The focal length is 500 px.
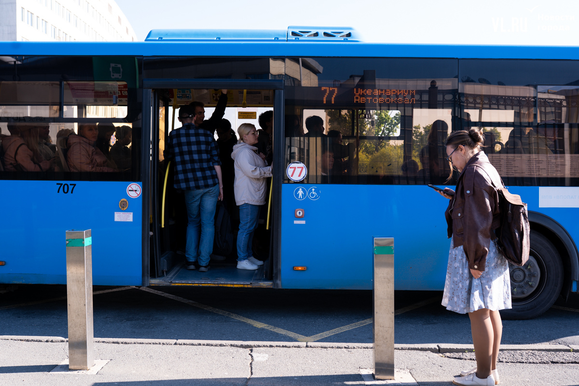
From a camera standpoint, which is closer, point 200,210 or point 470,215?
point 470,215

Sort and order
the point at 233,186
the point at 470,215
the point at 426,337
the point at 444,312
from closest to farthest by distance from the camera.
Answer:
the point at 470,215 < the point at 426,337 < the point at 444,312 < the point at 233,186

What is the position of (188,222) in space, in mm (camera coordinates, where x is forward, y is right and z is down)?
(6086, -1242, 365)

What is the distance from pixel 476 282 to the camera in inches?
136

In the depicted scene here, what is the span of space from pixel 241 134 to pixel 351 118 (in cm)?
150

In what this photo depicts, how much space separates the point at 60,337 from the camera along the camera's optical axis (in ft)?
15.3

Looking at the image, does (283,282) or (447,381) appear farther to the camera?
(283,282)

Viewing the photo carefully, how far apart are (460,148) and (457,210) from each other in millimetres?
447

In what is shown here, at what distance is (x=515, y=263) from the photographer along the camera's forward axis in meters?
3.42

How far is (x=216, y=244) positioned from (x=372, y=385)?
127 inches

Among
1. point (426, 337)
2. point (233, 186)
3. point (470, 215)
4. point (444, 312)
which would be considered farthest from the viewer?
point (233, 186)

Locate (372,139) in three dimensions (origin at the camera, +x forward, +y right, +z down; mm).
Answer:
(5184, 871, -563)

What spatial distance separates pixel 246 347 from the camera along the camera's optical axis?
449cm

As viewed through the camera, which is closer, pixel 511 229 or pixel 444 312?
pixel 511 229

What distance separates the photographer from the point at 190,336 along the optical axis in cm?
478

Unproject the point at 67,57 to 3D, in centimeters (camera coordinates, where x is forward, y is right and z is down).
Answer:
(535, -239, -147)

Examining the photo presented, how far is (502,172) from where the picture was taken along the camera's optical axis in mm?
5191

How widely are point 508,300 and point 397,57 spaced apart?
9.08 ft

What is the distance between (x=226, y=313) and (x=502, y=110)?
12.1 ft

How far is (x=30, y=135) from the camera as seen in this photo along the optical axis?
5402 millimetres

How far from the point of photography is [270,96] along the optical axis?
6672 mm

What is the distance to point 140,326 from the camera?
509 centimetres

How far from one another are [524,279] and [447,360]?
1.65m
